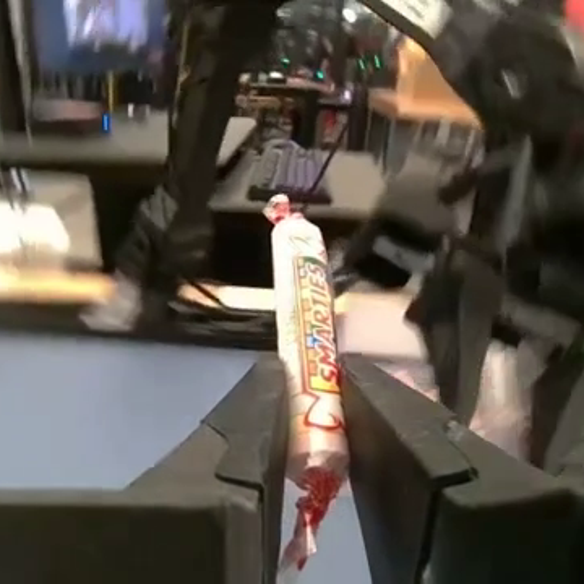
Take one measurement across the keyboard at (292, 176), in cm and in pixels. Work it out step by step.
Physical size ≈ 14.1 cm
Opposite edges: (252, 176), (317, 176)
Apparent size = 317 - 252 = 65 px
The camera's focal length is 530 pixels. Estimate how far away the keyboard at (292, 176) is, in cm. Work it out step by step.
Distance = focal length * physical size / apparent size = 530 * 14.1 / 65 = 115.0 cm
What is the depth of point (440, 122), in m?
2.136
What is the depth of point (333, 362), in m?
0.106
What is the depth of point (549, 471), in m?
0.218
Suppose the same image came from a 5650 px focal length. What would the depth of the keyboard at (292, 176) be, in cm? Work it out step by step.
Distance = focal length * physical size / apparent size = 5650 * 14.1 / 65 = 1225.6 cm
